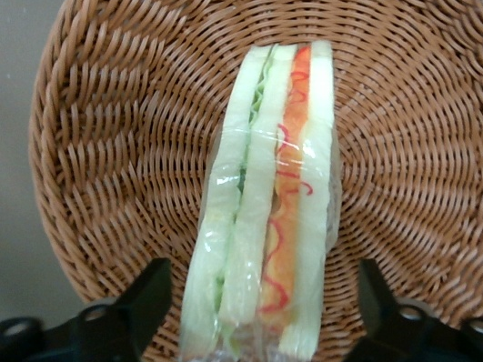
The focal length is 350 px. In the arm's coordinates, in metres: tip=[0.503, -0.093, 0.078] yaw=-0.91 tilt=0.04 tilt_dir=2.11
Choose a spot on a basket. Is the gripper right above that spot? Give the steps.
Basket: at (453, 28)
Spot straight below the gripper: (267, 268)
Gap right in the image ≈ 0.102 m
Gap up in the image ≈ 0.115 m
Image right, in the arm's axes = (cos(yaw), sin(yaw)) = (cos(-0.91), sin(-0.91)) = (0.614, -0.790)
Image up, in the arm's axes = (-sin(yaw), cos(yaw)) = (0.790, 0.614)
Move = gap right × image right + gap up × image up = 0.102 × (0.614, -0.790) + 0.115 × (0.790, 0.614) = (0.153, -0.010) m
New position = tip + move = (0.503, -0.093) + (0.153, -0.010) = (0.656, -0.103) m
Length of the move = √(0.153² + (-0.010)²) = 0.153 m
Lined up (within 0.02 m)? 0.153 ≥ 0.02, so no
